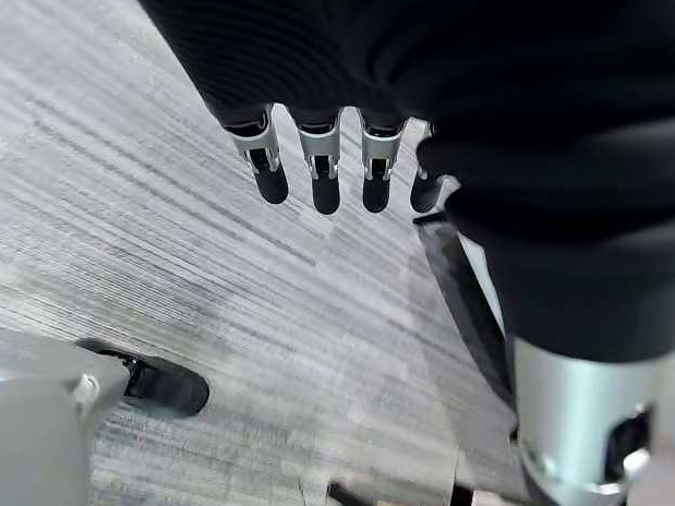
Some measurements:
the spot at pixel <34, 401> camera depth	15.9 cm
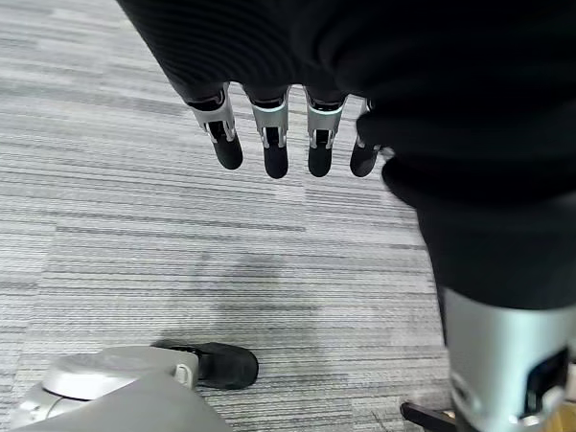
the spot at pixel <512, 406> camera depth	7.0 cm
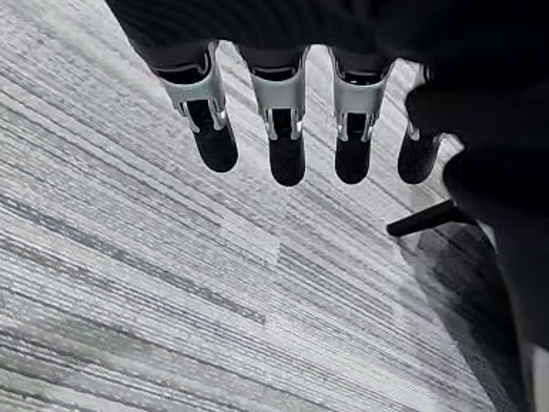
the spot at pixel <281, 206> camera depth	52.2 cm
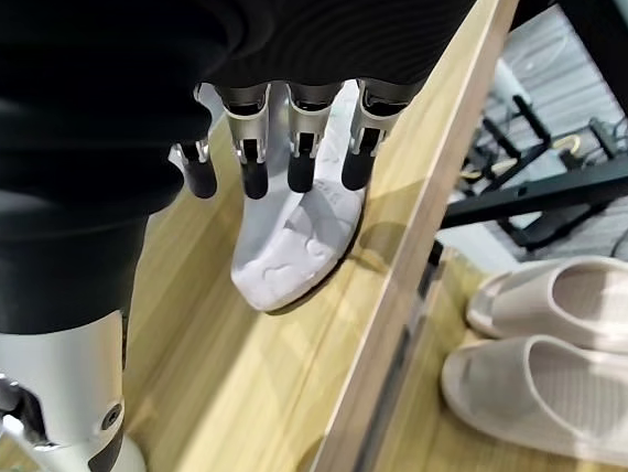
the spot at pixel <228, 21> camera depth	5.4 cm
